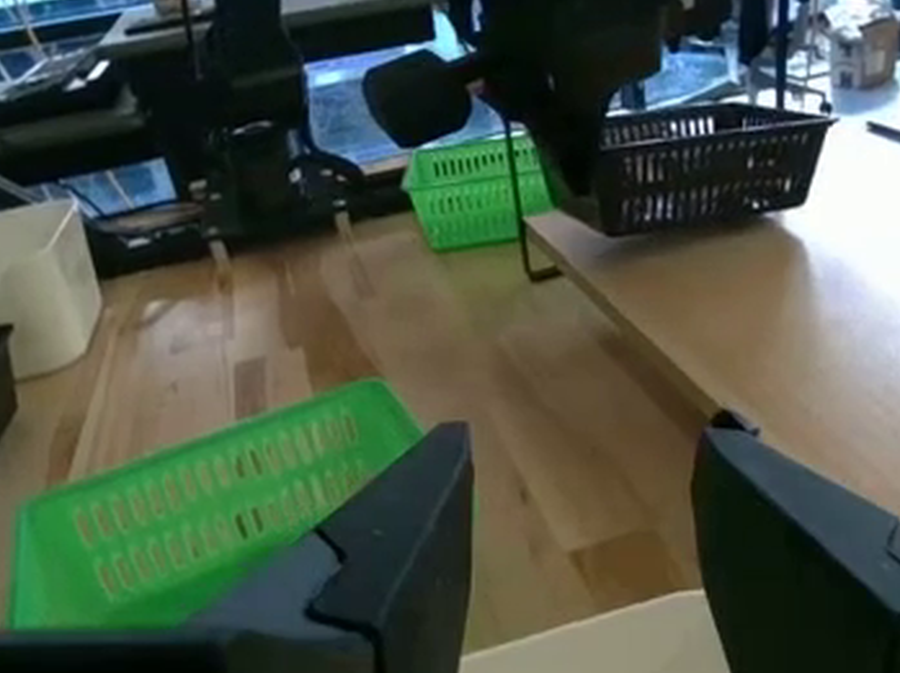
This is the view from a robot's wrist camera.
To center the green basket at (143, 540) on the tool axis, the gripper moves 16.2 centimetres to the left and 15.2 centimetres down.
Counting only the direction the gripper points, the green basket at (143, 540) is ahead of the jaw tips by 19.0 centimetres.
